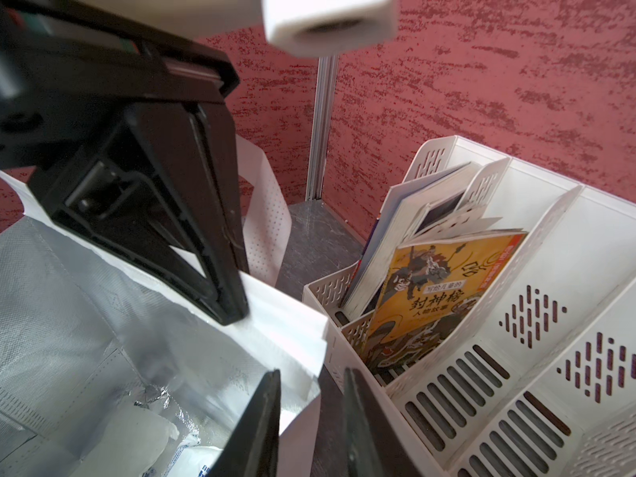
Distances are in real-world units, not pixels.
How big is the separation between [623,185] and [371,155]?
38.2cm

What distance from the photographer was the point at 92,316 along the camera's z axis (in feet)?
0.765

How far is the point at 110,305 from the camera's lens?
233 mm

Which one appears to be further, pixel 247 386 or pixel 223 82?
pixel 247 386

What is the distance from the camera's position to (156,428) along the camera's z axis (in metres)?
0.293

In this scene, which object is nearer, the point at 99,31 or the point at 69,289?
the point at 99,31

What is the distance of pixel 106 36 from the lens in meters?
0.071

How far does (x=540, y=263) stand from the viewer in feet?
1.194

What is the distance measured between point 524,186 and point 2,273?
0.516 meters

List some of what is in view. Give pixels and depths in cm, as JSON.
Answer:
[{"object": "upright book", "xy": [427, 298], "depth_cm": 31.8}]

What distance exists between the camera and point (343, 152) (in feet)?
2.205

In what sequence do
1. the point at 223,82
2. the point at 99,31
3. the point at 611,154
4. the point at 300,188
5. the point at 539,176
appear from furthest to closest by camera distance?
the point at 300,188 → the point at 539,176 → the point at 611,154 → the point at 223,82 → the point at 99,31

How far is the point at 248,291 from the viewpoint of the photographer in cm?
10.7

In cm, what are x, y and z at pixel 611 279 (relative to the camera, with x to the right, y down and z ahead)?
(32.8, 4.3, 31.1)

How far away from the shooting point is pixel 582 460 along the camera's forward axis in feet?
1.067

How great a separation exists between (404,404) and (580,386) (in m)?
0.227

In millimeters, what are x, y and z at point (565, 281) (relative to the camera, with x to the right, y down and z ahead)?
(309, 49, 346)

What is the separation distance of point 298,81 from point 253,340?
2.064 feet
